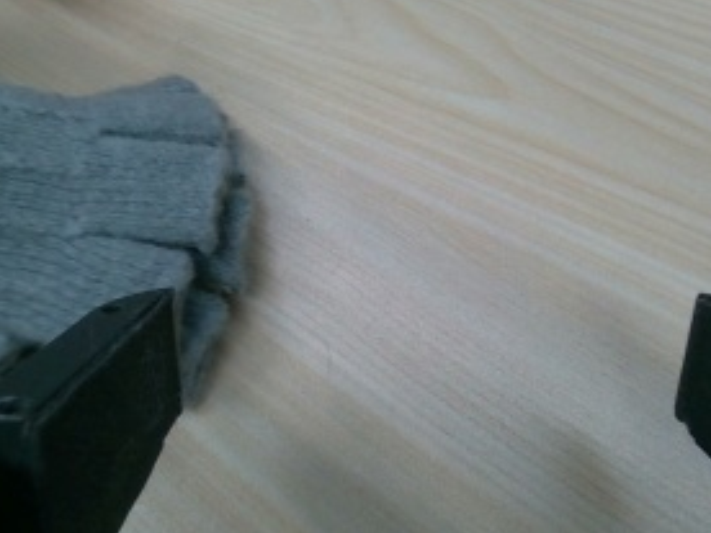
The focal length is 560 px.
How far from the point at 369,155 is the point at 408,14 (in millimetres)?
66

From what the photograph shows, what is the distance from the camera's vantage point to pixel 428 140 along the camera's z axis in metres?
0.164

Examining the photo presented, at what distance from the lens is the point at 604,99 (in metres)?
0.169

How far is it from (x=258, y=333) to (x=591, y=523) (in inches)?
3.25

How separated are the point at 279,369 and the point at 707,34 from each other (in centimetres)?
17.5

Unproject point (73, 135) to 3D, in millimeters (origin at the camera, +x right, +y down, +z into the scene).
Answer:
(-69, -32, 140)

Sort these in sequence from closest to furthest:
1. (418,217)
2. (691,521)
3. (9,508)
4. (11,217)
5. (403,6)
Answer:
(9,508), (691,521), (11,217), (418,217), (403,6)

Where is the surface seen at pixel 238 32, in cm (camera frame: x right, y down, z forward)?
(-4.0, -8.1, 19.4)

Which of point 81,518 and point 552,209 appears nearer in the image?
point 81,518

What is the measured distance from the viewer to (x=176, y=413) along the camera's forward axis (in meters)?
0.089

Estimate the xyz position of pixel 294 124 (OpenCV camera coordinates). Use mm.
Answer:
(-18, -43, 170)

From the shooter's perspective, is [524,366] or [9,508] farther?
[524,366]

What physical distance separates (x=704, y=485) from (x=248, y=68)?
0.556 ft

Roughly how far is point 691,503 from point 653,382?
0.084ft

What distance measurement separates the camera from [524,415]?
121 mm

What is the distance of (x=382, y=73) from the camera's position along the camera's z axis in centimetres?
18.0

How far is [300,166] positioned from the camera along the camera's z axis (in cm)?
16.1

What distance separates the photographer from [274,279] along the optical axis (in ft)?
0.468

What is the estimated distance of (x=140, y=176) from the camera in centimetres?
13.3

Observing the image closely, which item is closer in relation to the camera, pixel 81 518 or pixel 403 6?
pixel 81 518

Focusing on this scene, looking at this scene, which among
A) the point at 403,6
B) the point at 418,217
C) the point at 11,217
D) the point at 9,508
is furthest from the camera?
the point at 403,6

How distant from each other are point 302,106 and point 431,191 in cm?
5.1

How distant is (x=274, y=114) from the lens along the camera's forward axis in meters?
0.173
